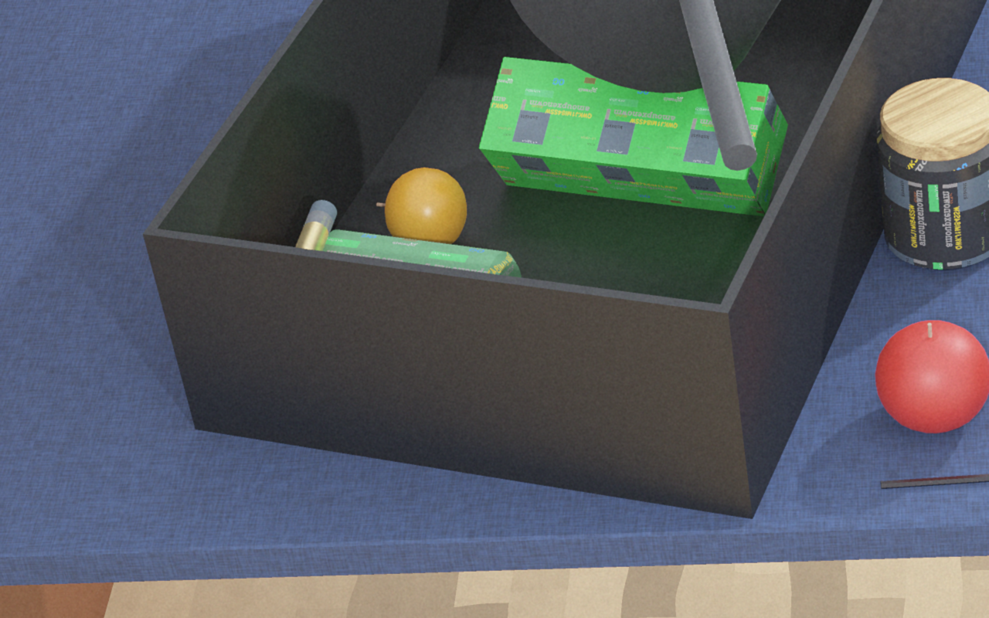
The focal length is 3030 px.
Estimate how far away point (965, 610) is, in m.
2.854
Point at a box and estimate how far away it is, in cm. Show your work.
Location: (625, 140)
Edges: (487, 116), (780, 152)
Size in the image = √((780 - 487)² + (152 - 116)²) = 295 px
Actual size ≈ 21.2 cm
Distance = focal length · actual size / size in the image = 3030 · 21.2 / 295 = 217.7 cm
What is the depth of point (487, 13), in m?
2.419
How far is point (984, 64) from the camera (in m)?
2.275
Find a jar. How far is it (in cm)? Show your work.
Location: (936, 173)
Edges: (932, 79), (932, 269)
Size in the image = 269 - 79 = 190 px
Actual size ≈ 13.0 cm
Distance = focal length · actual size / size in the image = 3030 · 13.0 / 190 = 207.3 cm
